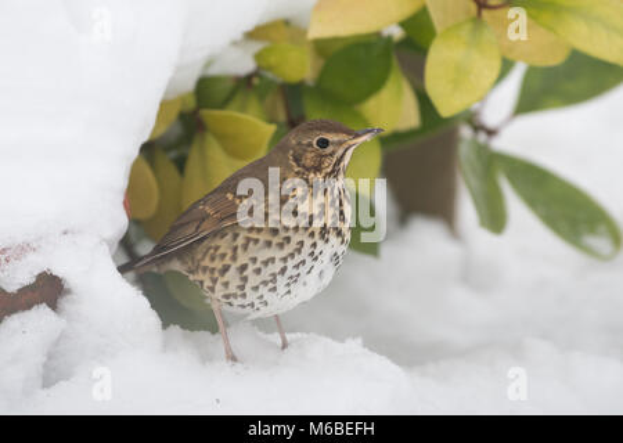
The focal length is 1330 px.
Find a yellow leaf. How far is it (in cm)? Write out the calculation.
Position in the image: (461, 65)
Edge pixels: (440, 114), (482, 21)
Apparent size = sqrt((482 - 440)^2 + (114 - 21)^2) = 102 px
Real size: about 6.8 cm
Depth = focal length * real size / apparent size = 1330 * 6.8 / 102 = 88.7 cm
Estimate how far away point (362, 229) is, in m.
1.030
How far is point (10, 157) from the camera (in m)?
0.852
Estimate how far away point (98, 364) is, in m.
0.874
